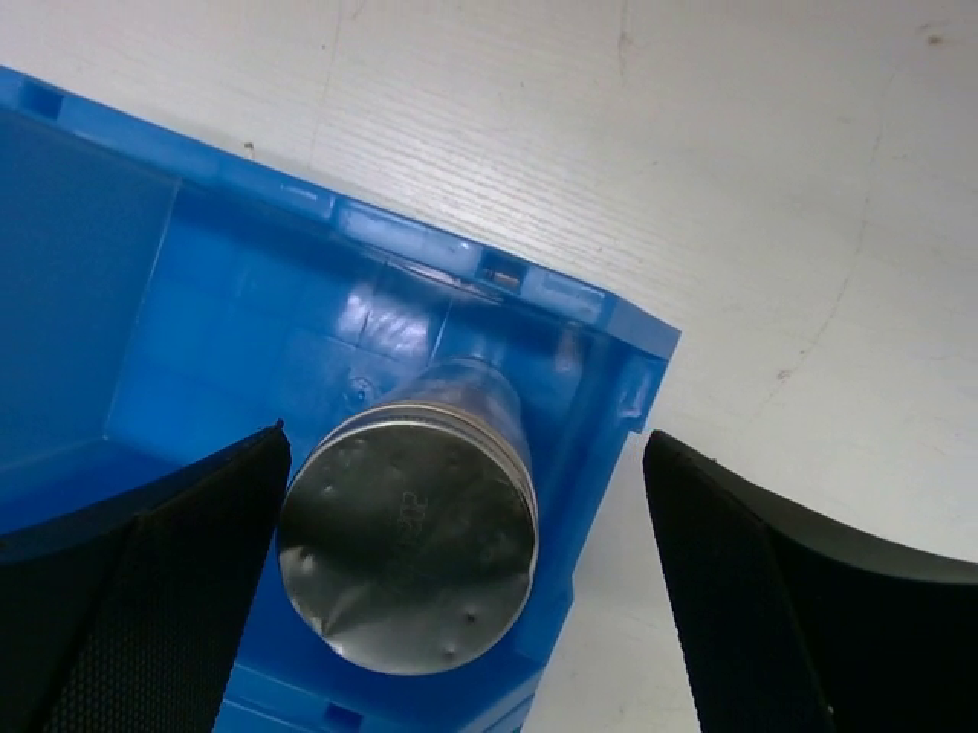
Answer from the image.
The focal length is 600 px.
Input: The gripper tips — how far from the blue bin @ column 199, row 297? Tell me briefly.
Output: 7.5 inches.
